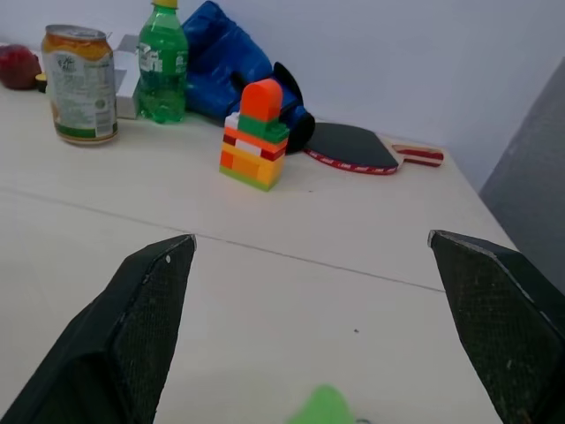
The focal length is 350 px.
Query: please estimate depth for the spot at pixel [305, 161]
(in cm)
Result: 47.4
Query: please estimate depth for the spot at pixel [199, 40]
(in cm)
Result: 50.4
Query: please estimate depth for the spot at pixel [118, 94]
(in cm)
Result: 44.1
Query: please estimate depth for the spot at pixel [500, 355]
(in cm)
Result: 7.2
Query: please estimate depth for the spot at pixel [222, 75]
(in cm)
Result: 51.1
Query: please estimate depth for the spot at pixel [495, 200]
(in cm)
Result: 68.2
